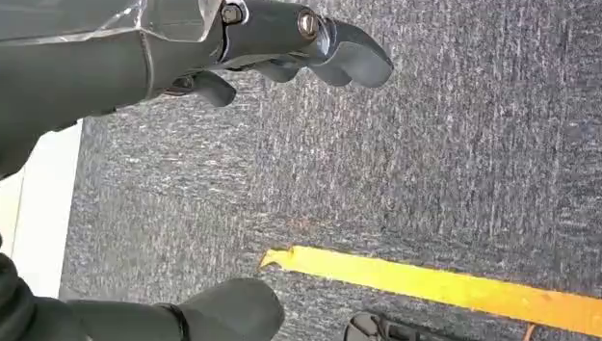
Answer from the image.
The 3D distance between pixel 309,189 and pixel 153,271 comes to 45.5 cm.
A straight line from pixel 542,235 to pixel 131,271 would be 85.7 cm long.
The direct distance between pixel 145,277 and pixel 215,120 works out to 40.6 cm.
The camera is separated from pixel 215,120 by 86.6 cm.
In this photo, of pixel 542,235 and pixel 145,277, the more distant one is pixel 145,277.
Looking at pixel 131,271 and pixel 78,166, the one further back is pixel 78,166.
